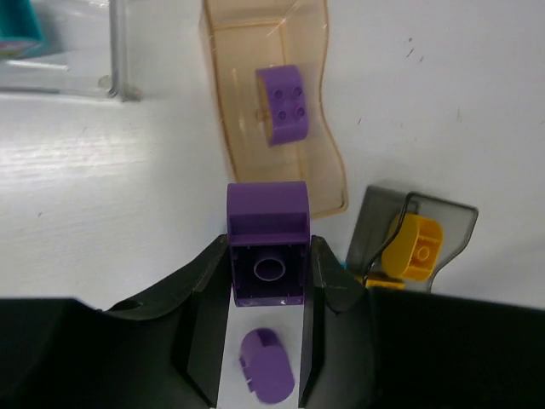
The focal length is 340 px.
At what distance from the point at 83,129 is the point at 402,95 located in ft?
0.912

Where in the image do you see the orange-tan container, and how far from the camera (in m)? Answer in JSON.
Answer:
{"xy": [217, 111], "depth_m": 0.271}

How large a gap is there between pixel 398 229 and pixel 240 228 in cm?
18.2

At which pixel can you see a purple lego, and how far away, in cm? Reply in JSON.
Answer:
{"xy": [267, 244], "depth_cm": 12.7}

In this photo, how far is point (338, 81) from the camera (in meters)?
0.297

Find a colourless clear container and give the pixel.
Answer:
(85,51)

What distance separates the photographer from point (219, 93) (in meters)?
0.269

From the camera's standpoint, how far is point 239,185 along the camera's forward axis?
0.440 ft

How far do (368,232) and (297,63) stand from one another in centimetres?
17.4

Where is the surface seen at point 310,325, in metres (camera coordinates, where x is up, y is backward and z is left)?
(-0.036, -0.101, -0.011)

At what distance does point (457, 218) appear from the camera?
306 millimetres

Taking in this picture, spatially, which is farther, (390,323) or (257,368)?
(257,368)

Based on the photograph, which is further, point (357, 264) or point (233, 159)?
point (357, 264)

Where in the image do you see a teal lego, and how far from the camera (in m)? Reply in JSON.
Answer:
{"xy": [19, 25], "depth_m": 0.194}

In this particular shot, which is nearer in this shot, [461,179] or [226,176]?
[226,176]

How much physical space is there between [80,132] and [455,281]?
1.340 feet

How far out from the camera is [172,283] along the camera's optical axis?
0.091 m

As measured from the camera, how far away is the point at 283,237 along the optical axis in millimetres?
129

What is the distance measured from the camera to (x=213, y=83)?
26.6 cm

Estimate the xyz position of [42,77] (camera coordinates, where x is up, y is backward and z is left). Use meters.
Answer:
(0.091, -0.231, 0.161)

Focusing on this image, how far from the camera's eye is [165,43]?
0.250 metres
